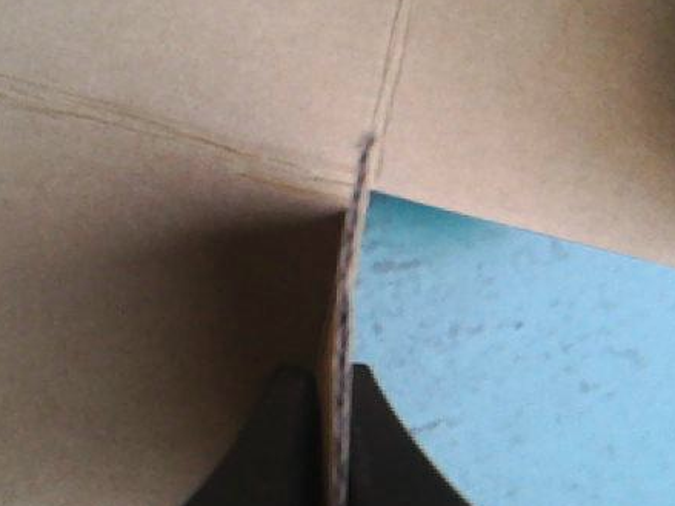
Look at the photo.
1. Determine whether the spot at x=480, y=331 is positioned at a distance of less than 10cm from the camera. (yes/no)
No
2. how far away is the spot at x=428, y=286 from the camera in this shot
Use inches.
Around 8.7in
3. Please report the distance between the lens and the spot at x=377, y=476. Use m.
Around 0.087m
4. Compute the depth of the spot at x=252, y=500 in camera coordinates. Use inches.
Around 3.2in
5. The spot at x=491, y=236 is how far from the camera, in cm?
Around 22.8cm
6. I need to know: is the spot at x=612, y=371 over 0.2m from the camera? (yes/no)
Yes
